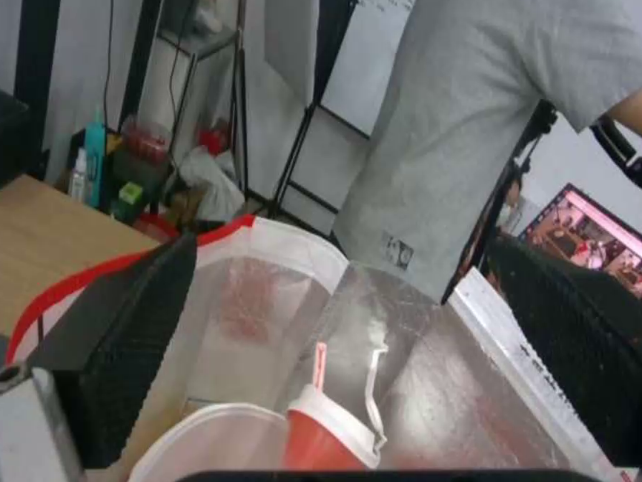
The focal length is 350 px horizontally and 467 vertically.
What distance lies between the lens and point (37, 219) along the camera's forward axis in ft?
1.809

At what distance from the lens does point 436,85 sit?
0.744m

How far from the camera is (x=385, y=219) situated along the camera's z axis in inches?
32.48

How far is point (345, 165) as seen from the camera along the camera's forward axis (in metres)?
2.946

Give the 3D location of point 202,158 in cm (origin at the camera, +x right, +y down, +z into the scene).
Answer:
(-66.7, -35.0, 194.1)

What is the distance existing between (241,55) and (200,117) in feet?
1.659

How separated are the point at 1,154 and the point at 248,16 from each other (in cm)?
230.3

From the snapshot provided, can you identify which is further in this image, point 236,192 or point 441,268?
point 236,192

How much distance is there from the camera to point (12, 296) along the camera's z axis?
44.8 centimetres

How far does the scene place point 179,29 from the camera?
1466 mm

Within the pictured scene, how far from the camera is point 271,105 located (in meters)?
2.767

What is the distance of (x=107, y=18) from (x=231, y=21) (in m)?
1.613

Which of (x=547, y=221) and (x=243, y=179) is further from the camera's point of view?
(x=243, y=179)

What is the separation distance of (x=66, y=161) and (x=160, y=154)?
0.260m

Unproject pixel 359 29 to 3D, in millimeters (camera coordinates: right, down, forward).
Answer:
(251, -1044, 2285)

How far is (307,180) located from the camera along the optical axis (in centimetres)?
298.7

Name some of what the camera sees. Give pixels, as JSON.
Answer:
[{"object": "red lidded straw cup", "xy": [331, 432]}, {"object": "white bowl", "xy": [205, 447]}]

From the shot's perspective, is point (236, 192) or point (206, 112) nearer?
point (236, 192)
